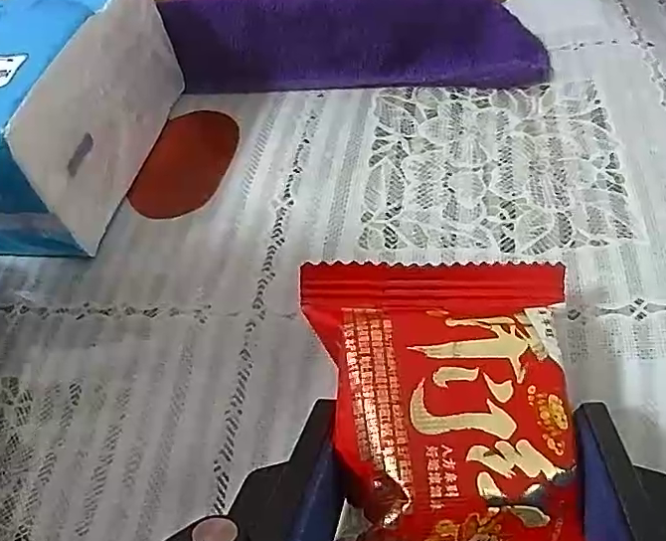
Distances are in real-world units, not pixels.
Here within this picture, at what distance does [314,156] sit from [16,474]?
0.128 m

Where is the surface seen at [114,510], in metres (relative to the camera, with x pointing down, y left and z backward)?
(0.054, 0.052, -0.127)

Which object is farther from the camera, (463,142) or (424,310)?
(463,142)

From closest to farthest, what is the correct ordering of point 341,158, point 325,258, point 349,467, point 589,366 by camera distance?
point 349,467
point 589,366
point 325,258
point 341,158

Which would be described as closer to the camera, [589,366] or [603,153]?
[589,366]

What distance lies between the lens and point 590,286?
0.465ft

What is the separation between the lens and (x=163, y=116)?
21.4 cm

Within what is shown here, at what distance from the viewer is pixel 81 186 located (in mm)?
170

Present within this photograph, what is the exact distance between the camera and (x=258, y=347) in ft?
0.490

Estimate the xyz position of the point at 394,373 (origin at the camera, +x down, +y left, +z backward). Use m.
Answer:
(0.018, -0.010, -0.106)

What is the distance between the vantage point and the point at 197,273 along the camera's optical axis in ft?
0.553

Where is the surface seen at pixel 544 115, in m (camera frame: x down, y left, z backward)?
(-0.051, -0.067, -0.185)

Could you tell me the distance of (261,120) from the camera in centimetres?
20.7

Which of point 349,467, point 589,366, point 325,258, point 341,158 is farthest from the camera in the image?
point 341,158

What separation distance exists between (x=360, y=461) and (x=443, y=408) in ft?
0.056

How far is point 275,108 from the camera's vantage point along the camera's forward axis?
211 mm

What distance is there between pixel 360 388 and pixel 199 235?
9.1 centimetres

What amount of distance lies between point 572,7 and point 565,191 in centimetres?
11.3

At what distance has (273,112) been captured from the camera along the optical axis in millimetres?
209

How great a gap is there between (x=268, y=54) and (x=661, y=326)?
157 millimetres

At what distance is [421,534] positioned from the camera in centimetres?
9.3

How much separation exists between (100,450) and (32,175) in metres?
0.072
